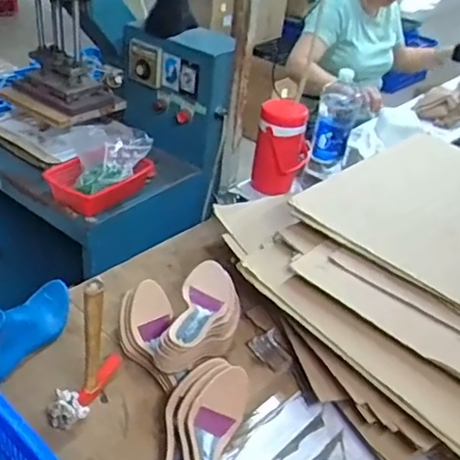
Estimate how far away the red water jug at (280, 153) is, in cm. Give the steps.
Opposite edges: (289, 98), (274, 196)
Physical size ≈ 23.8 cm
Size in pixels = √((289 − 274)² + (196 − 98)²) = 99 px
Focal length ≈ 570 px
Distance = focal length × physical size ÷ size in pixels = 570 × 23.8 ÷ 99 = 137.0 cm
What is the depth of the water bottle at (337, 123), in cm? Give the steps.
Opposite edges: (352, 70), (316, 177)
Physical size ≈ 26.2 cm
Size in pixels = √((352 − 316)² + (177 − 70)²) = 113 px
Distance = focal length × physical size ÷ size in pixels = 570 × 26.2 ÷ 113 = 132.2 cm
